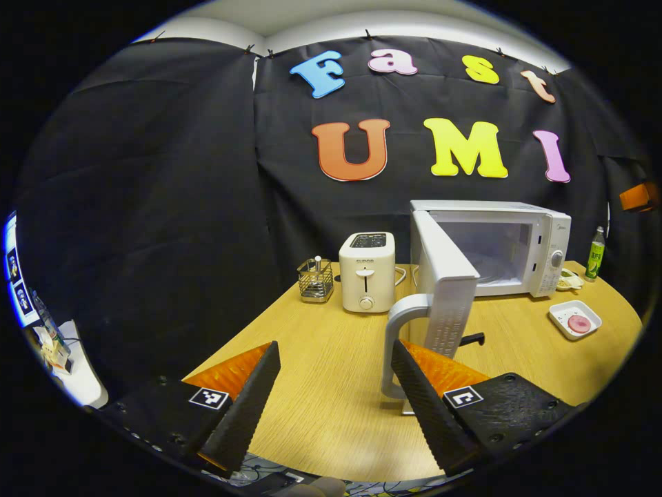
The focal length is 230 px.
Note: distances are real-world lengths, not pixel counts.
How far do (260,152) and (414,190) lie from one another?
0.636 meters

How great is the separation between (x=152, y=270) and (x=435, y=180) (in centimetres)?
103.3

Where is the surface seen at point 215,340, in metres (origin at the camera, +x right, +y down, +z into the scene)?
(-0.445, 0.393, 0.690)

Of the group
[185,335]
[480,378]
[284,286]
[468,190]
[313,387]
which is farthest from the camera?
[284,286]

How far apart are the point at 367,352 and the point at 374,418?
0.470 feet

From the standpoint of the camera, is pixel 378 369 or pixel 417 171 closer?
pixel 378 369

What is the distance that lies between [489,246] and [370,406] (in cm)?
55.9

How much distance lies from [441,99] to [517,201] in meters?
0.570

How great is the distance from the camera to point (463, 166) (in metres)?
0.678

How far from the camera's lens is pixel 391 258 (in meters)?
0.418

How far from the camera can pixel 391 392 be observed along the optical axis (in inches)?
7.03

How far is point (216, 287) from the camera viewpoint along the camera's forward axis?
27.63 inches

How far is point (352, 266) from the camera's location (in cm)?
42.5

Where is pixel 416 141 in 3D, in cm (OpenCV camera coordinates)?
(31.6, -45.7, 69.5)

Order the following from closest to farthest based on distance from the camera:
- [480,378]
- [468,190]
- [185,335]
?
[480,378] < [185,335] < [468,190]

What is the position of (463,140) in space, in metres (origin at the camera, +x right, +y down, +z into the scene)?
(0.506, -0.483, 0.649)

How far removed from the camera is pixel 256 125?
0.775 metres

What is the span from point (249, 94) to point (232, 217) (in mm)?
641

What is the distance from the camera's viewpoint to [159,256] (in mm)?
544

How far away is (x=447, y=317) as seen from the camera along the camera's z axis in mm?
121

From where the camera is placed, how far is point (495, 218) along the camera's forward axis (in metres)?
0.355

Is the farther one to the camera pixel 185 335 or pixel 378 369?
pixel 185 335
